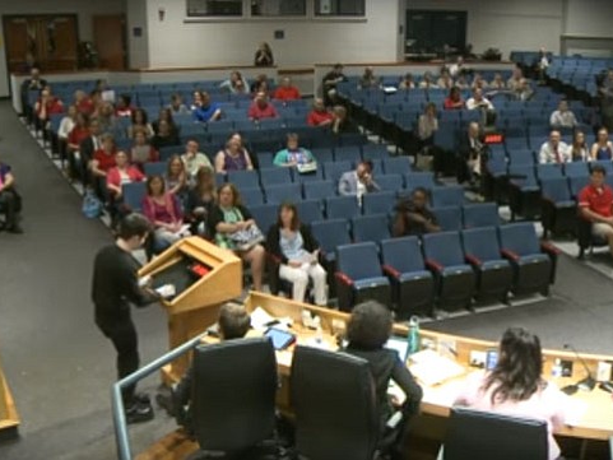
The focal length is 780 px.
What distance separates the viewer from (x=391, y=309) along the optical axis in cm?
695

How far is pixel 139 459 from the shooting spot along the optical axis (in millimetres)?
4652

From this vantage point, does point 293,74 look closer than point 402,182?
No

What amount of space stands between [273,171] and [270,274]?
250 centimetres

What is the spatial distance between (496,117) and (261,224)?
21.0ft

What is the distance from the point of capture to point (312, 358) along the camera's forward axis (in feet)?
11.9

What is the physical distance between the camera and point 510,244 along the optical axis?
7.58 metres

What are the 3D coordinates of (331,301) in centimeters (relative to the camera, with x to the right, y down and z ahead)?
(24, 68, 743)

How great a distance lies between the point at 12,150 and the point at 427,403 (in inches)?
433

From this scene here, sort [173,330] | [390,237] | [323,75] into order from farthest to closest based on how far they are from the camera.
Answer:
[323,75] → [390,237] → [173,330]

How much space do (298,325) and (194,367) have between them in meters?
1.44

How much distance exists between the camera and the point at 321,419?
146 inches

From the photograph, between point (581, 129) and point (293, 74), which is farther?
point (293, 74)

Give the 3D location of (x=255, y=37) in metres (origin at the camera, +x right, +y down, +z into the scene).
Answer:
(-1.24, -4.70, 19.18)

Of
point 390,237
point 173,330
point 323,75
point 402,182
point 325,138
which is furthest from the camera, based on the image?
point 323,75

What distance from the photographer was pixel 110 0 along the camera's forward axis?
758 inches

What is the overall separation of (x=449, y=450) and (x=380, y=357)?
0.57 meters

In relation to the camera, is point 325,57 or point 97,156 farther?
point 325,57

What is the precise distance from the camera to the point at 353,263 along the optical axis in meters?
6.93

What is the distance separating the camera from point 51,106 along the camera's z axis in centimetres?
1349

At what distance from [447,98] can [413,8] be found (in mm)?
9087

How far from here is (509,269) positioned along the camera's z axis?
7278 mm

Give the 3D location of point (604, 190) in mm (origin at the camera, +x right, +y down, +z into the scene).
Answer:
(3320, -440, 8666)
